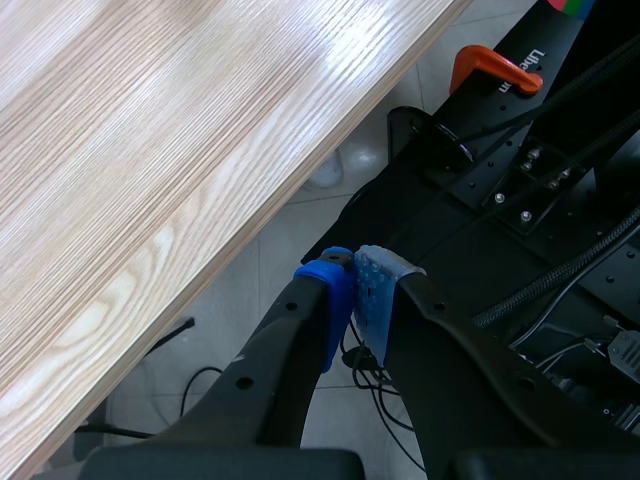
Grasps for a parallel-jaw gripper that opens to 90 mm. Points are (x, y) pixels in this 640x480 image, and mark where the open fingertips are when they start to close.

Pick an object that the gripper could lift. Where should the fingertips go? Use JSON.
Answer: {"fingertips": [[472, 78], [518, 61]]}

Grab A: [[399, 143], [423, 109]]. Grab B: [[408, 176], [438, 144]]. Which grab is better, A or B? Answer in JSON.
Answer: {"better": "A", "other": "finger_hits_object"}

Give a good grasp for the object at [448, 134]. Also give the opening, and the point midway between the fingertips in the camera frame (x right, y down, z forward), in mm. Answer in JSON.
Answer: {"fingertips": [[399, 156], [423, 101]], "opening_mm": 71, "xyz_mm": [97, -132, 432]}

